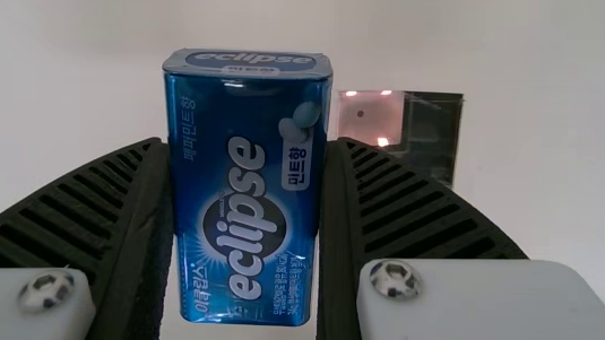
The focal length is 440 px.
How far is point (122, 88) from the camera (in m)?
0.23
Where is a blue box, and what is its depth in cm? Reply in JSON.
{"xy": [247, 110], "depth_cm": 10.4}
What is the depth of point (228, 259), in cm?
11.9
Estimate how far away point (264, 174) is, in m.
0.11
